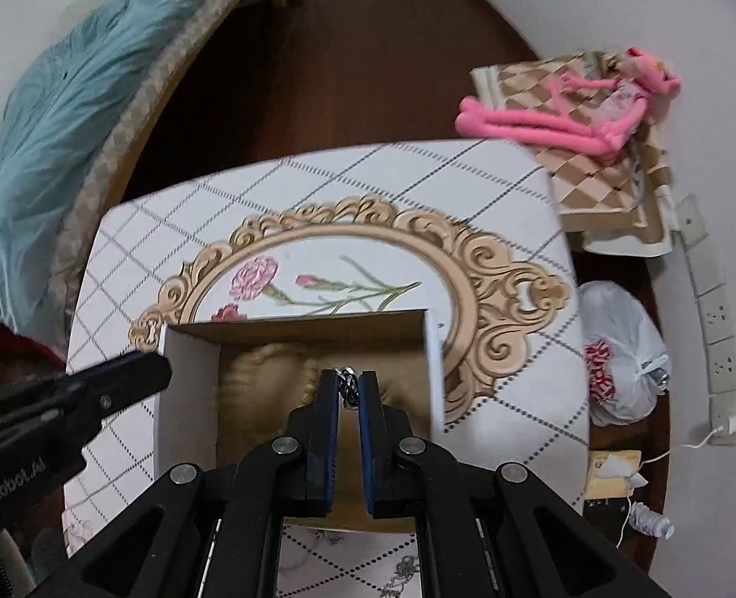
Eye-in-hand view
1. Depth check: is the table at pixel (510, 190) in front of the open cardboard box at pixel (189, 361) from the camera's point of view? Reply YES or NO.
NO
2. Depth check: is the surface at (433, 196) in front of the white plastic bag at pixel (623, 350) from the camera's point of view? Reply YES or NO.
YES
3. Depth check: is the surface at (98, 309) in front of the pink plush toy at pixel (564, 115) from the camera's point of view? Reply YES or NO.
YES
4. Depth check: is the surface at (327, 574) in front of the surface at (366, 48) from the camera's point of view? Reply YES or NO.
YES
5. Depth check: is the surface at (449, 410) in front of the surface at (561, 112) from the camera's point of view? Reply YES or NO.
YES
6. Tell me the distance between the open cardboard box at pixel (189, 361) and the pink plush toy at pixel (564, 115). I need it in inches. A rough figure will do. Just the number.
30
7. Distance from the white plastic bag at pixel (623, 350) to the surface at (98, 309) (inches)? A rough figure will do. Just the number.
31
8. Tell me the distance from the viewpoint to the surface at (380, 159). I need it in inches. A rough figure will do. Just the number.
12
